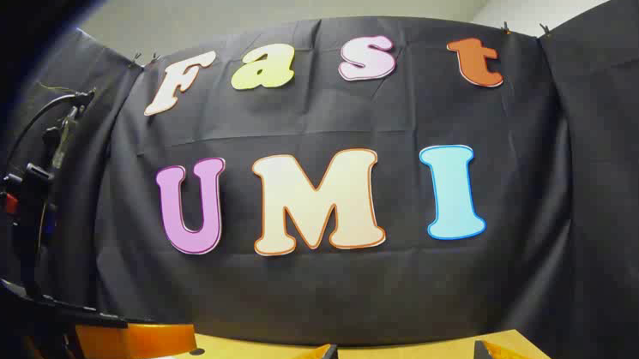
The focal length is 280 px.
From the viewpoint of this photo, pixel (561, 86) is 69.6 cm away.
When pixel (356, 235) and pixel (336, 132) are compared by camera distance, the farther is pixel (336, 132).
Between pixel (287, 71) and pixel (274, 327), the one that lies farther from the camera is pixel (287, 71).
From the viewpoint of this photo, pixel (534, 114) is 72.8 cm away.
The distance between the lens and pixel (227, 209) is 77.5 cm.
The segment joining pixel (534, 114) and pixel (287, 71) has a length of 87.9 cm.
